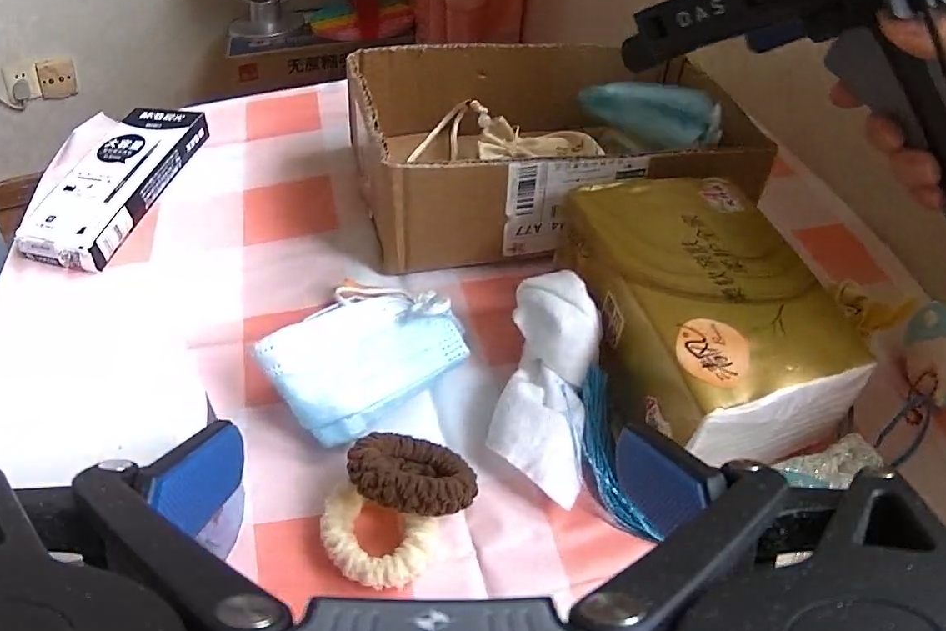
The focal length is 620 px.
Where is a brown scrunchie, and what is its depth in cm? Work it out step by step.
Location: (397, 472)
Endpoints: (346, 458), (476, 494)
Size in the image = sqrt((476 - 346)^2 + (494 - 458)^2) = 135 px
True size: about 4.7 cm
Distance = focal length * true size / size in the image = 620 * 4.7 / 135 = 21.6 cm
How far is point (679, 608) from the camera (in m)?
0.061
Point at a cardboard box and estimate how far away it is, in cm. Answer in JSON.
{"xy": [92, 208], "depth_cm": 33.3}
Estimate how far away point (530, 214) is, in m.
0.303
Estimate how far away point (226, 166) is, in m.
0.398
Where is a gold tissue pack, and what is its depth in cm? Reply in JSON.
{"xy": [731, 352], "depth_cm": 20.5}
